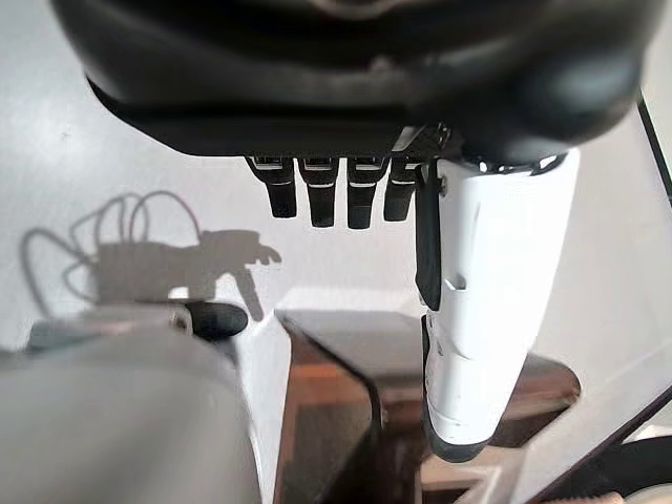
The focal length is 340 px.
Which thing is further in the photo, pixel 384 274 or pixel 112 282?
pixel 384 274

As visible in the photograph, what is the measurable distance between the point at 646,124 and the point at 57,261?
1599mm

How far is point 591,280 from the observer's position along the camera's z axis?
3.004 feet

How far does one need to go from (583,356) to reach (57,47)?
1234 millimetres

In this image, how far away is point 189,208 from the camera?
55.6 cm

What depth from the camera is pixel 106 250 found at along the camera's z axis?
1.637ft

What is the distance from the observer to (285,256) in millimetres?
606

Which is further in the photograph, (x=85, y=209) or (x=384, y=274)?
(x=384, y=274)

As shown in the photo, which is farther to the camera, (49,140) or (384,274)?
(384,274)

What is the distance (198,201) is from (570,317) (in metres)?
0.900

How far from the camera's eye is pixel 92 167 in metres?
0.509

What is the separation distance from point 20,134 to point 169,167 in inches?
7.54

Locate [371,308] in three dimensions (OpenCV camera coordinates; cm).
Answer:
(5.0, 11.7, 65.8)

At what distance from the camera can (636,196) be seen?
3.493 feet

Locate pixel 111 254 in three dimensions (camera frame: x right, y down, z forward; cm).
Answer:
(-34.2, 1.1, 50.1)

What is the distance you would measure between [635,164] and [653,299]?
431mm

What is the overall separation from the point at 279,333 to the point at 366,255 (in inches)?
8.78

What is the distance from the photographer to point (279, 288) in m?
0.592

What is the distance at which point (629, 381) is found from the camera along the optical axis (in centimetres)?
92.1

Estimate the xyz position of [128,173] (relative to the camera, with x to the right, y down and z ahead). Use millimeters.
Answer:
(-334, -114, 528)

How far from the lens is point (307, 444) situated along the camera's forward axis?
562 millimetres
